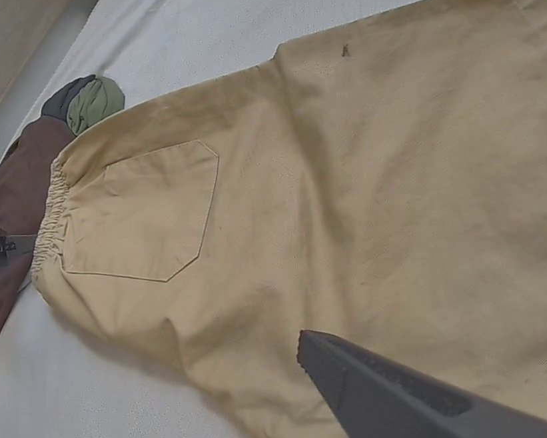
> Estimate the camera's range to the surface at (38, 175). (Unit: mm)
Around 427mm.
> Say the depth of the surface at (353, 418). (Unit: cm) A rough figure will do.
9cm or so.
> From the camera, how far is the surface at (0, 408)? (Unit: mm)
294mm from the camera.
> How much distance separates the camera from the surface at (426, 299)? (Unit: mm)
Looks like 170mm.
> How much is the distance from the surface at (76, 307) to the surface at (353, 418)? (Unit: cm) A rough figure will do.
Just about 24cm.
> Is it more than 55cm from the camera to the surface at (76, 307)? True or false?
false
